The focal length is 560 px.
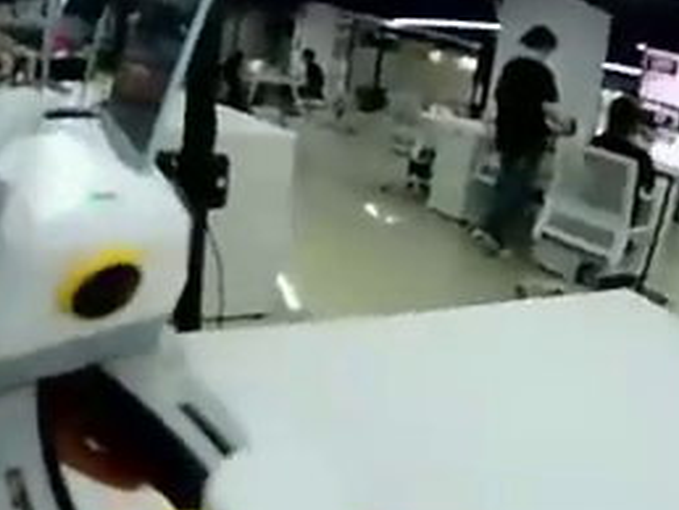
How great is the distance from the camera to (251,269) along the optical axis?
80.44 inches

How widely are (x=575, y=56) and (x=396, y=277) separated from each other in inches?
146.84

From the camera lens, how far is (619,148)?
2.497m

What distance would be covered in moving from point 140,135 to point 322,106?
553.4 centimetres

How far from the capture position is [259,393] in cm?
44.0

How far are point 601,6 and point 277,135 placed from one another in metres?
4.691

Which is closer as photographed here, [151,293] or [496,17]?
[151,293]

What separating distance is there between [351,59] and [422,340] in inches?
216.14

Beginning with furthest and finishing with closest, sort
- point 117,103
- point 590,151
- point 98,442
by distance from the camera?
point 590,151 > point 117,103 > point 98,442

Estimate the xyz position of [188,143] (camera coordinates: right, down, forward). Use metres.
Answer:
(-0.158, -0.120, 0.562)

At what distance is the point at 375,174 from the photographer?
509.7 centimetres

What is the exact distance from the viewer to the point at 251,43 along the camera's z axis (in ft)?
18.619

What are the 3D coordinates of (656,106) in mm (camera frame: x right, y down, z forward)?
(1983, -925, 2936)

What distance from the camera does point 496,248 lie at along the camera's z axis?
3.568 m

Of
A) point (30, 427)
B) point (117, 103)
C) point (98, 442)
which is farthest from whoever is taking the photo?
point (117, 103)

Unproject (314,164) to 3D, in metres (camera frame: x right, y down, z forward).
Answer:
(-0.225, -0.854, 5.156)

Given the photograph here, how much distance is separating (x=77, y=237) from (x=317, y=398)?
0.348 m

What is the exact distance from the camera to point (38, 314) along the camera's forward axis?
131mm

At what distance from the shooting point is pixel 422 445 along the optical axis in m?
0.412

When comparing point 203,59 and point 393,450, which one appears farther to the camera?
point 203,59

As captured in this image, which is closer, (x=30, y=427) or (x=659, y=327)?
(x=30, y=427)

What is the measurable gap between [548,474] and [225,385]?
277 mm

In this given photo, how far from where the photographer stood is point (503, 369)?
0.550m
